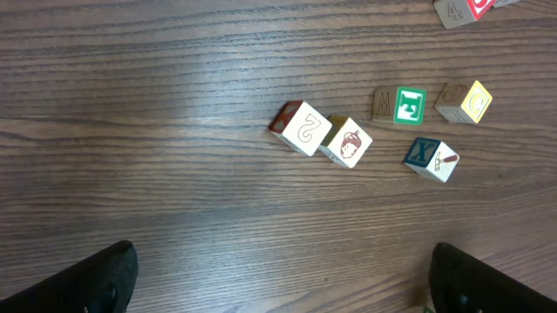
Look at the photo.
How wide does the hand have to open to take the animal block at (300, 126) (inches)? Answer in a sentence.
Measured across, the animal block at (300, 126) comes to 1.5 in.

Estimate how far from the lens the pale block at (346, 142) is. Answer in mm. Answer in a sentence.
The distance from the camera to the pale block at (346, 142) is 221 mm.

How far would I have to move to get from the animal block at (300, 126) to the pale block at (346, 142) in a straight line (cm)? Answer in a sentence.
distance from the animal block at (300, 126) to the pale block at (346, 142) is roughly 4.2 cm

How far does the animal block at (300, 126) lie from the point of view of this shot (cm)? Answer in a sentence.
The camera sees the animal block at (300, 126) at a depth of 20.5 cm.

